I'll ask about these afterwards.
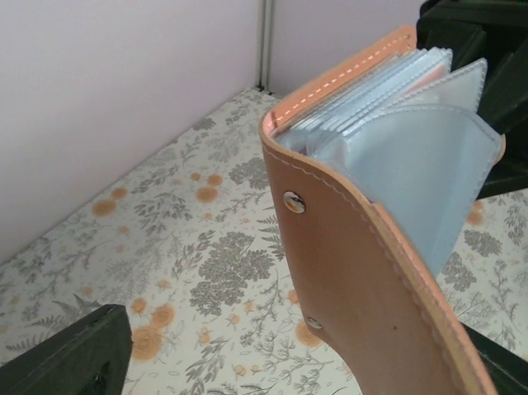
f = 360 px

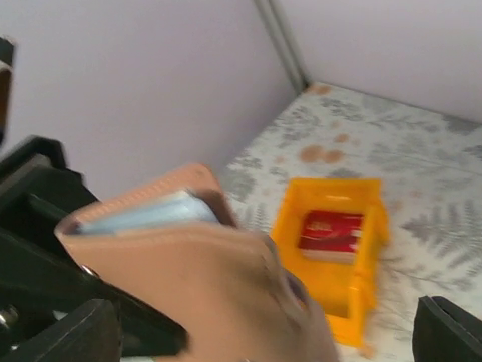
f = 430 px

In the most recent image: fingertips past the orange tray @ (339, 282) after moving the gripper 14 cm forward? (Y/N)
N
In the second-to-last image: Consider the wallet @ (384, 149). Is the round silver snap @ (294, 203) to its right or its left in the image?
left
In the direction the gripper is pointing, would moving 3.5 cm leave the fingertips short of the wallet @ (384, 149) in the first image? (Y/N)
N
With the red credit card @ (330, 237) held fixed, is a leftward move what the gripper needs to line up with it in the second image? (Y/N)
N
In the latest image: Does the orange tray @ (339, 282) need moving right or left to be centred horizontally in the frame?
left
